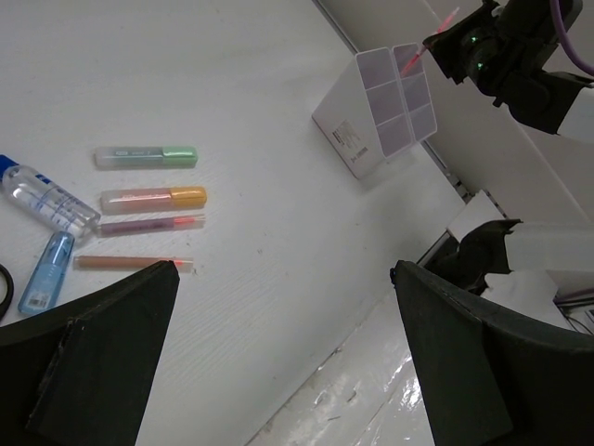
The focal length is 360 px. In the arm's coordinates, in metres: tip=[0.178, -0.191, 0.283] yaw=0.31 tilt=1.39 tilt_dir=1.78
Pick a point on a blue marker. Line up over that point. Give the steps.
Blue marker: pixel (40, 296)
Going straight down, the gripper lands at: (167, 356)
Gap right in the picture: about -0.121 m
Gap up in the picture: about 0.042 m
Picture right, in the arm's axes = (cos(yaw), sin(yaw)) = (cos(0.31), sin(0.31)) = (0.952, 0.305)
Picture up, in the arm's axes = (-sin(yaw), cos(yaw)) = (-0.305, 0.952)
Move = gap right * picture right + gap up * picture up = -0.121 * (0.952, 0.305) + 0.042 * (-0.305, 0.952) = (-0.128, 0.003) m
Target = tip + move = (0.178, -0.191) + (-0.128, 0.003) = (0.050, -0.188) m
Distance to move = sqrt((-0.128)^2 + 0.003^2) = 0.128 m
Lined up to begin with (within 0.02 m)? 0.128 >= 0.02, so no
